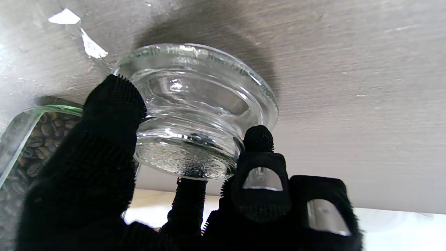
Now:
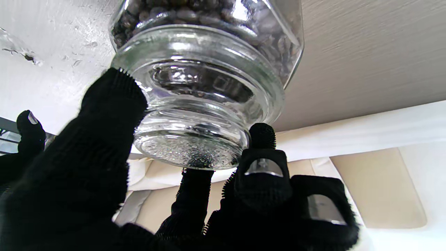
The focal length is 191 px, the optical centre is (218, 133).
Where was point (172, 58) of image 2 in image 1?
moved
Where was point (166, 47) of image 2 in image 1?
moved
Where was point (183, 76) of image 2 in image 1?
moved
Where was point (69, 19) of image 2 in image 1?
out of view
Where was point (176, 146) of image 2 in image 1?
moved
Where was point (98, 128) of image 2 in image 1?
on the gripper
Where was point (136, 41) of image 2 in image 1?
moved
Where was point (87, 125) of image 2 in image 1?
on the gripper
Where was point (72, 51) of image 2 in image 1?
out of view
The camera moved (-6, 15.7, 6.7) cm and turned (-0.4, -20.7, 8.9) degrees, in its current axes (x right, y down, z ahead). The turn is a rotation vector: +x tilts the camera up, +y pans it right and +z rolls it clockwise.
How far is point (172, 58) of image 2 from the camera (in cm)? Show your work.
In image 1: it moved, so can't triangulate
Depth by eye ≈ 9.2 cm
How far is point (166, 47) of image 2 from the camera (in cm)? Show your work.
In image 1: it moved, so can't triangulate
Depth by eye ≈ 9.0 cm
